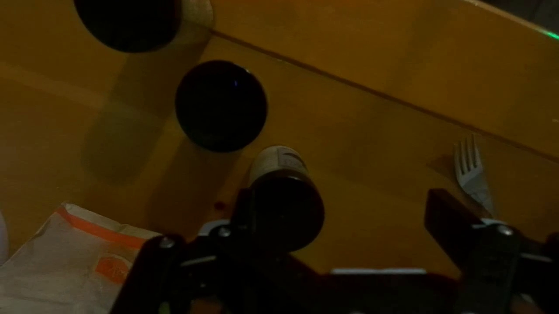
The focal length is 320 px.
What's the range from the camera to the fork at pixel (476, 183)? 25.9 cm
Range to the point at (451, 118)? 25.0 cm
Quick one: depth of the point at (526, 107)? 24.9 cm
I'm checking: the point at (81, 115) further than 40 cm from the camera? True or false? false
